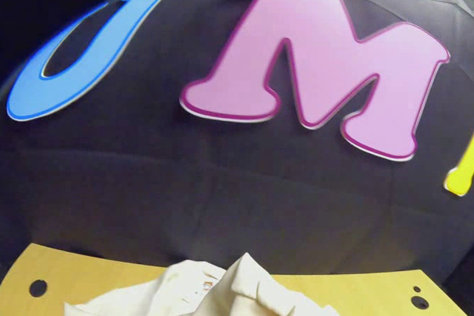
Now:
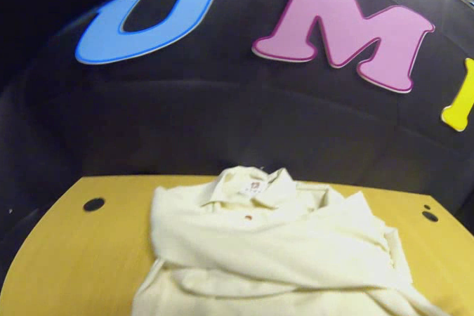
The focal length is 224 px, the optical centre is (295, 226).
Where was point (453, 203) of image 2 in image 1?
[444, 274]
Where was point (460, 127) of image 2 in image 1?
[462, 191]
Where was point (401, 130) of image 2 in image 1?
[394, 209]
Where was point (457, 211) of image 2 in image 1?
[446, 280]
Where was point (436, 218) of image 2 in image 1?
[427, 304]
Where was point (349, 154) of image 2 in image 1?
[325, 243]
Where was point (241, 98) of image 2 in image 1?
[177, 179]
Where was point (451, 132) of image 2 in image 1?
[452, 199]
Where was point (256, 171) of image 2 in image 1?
[210, 267]
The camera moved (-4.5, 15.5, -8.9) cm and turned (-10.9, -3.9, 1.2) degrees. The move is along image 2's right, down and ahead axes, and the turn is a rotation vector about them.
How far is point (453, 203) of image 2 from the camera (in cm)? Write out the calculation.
Same point in image 1: (444, 274)
Lens distortion: too large to triangulate
Estimated depth: about 79.4 cm
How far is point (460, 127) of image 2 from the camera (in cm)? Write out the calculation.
Same point in image 1: (462, 191)
Lens distortion: too large to triangulate
Estimated depth: about 48.7 cm
